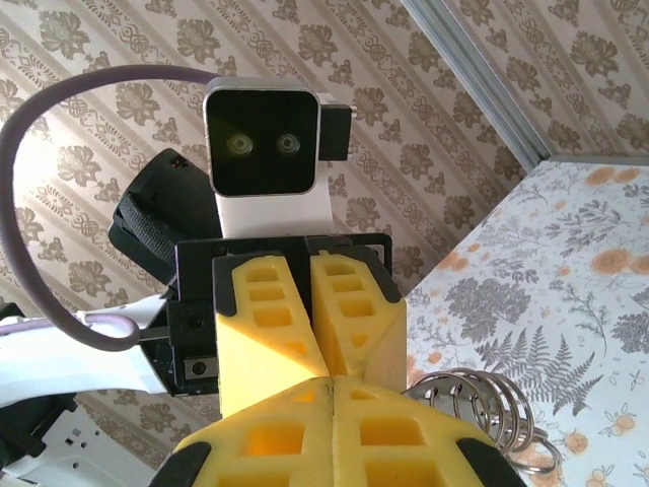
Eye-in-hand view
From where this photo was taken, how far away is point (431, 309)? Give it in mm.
Maybe 655 millimeters.

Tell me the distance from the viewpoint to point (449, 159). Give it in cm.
Point (449, 159) sits about 76.2 centimeters away.

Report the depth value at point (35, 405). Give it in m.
Approximately 0.379 meters.

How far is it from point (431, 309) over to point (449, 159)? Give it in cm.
It comes to 29.8 centimeters.

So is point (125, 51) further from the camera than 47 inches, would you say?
no

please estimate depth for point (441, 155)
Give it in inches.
Approximately 29.8 inches.

